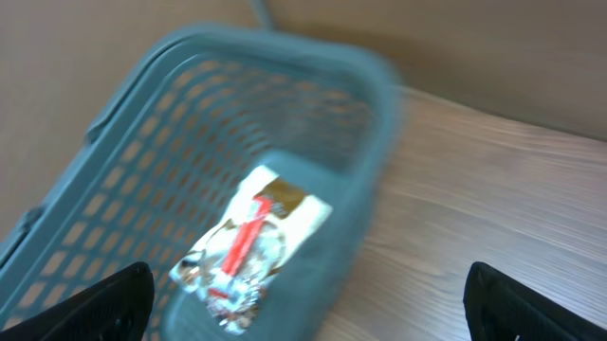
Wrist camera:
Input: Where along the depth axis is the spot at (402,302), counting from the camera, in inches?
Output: Roughly 16.7 in
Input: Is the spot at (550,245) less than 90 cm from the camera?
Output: Yes
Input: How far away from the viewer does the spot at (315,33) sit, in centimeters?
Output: Roughly 59.1 cm
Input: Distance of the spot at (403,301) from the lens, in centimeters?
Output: Roughly 42.5 cm
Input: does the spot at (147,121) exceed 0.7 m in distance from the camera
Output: No
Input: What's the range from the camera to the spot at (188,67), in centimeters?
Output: Roughly 37.3 cm
